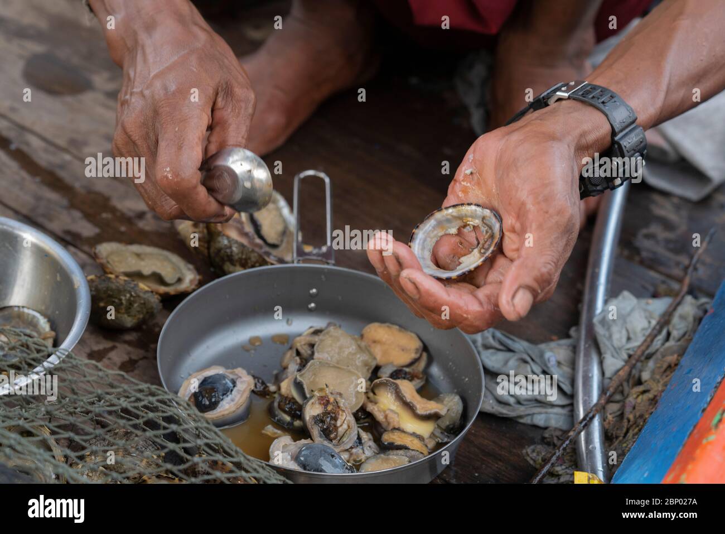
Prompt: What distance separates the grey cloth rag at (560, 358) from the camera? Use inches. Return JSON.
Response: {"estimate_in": 24.5}

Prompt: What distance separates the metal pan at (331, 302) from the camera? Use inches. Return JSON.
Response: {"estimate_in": 24.3}

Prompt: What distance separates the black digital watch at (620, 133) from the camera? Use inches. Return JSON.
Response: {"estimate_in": 21.8}

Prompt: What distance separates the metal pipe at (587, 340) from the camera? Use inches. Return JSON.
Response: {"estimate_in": 24.4}

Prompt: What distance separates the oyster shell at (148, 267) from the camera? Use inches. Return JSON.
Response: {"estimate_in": 24.8}

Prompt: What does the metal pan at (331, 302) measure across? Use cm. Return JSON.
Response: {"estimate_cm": 17.8}

